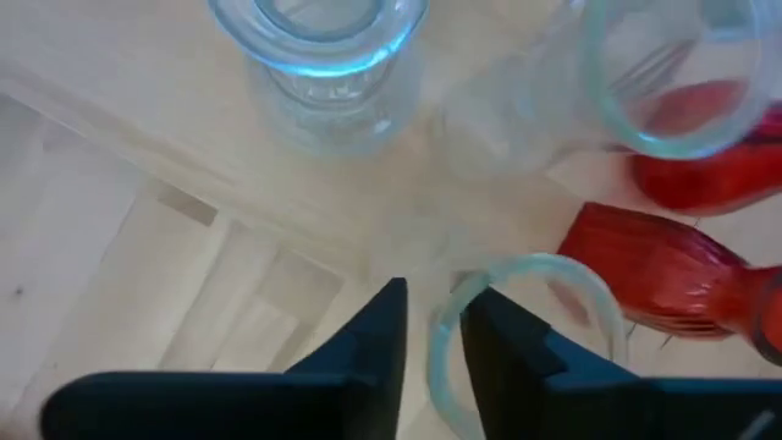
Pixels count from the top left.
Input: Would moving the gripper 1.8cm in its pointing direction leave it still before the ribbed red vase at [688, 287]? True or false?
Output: true
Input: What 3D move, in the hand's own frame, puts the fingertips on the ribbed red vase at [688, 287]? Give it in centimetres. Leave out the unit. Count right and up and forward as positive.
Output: 10.7, -2.2, 4.2
